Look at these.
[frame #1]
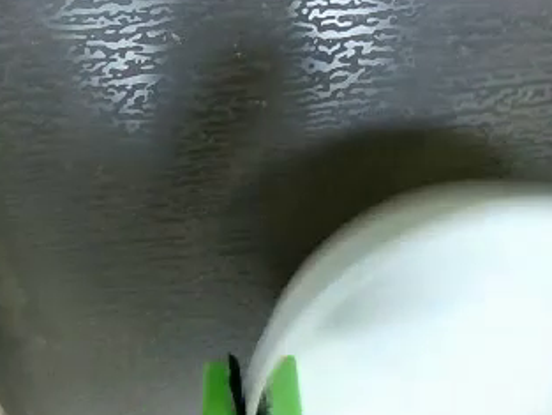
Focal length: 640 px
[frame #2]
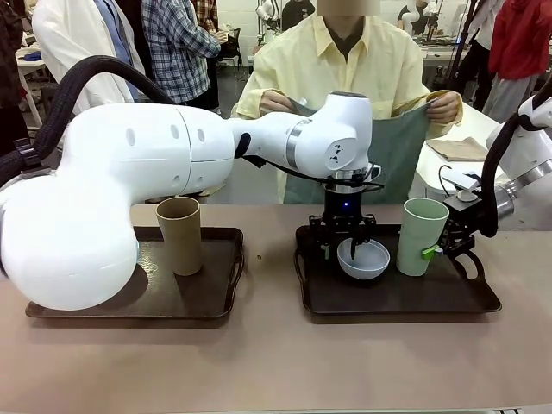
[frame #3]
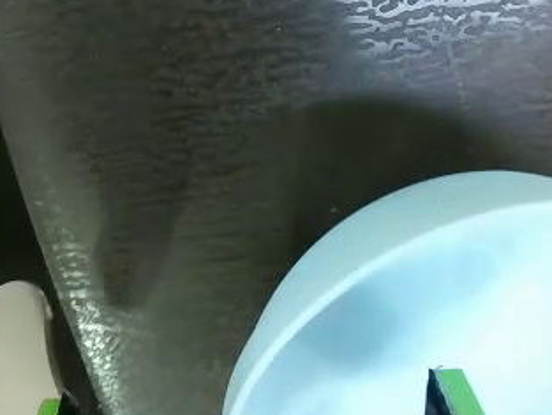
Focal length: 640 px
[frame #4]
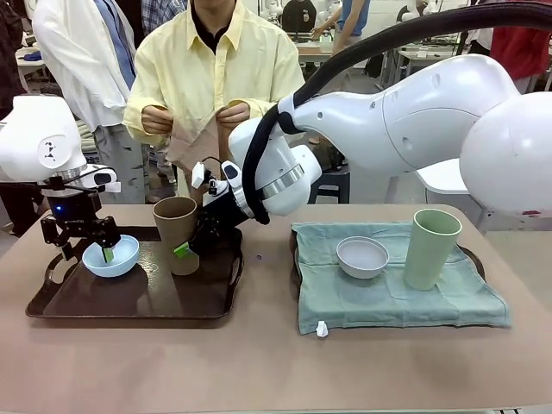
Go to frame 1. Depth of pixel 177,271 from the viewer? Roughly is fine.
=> 7 inches
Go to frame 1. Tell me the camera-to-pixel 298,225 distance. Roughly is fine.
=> 7 inches
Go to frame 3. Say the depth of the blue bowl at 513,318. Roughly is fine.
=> 6 inches
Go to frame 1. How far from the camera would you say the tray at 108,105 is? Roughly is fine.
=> 6 inches
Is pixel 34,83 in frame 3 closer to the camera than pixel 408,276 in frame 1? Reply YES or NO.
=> YES
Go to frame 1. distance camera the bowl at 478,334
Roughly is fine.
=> 7 inches
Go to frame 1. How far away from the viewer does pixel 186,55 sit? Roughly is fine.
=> 6 inches
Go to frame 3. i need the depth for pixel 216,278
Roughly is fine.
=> 7 inches
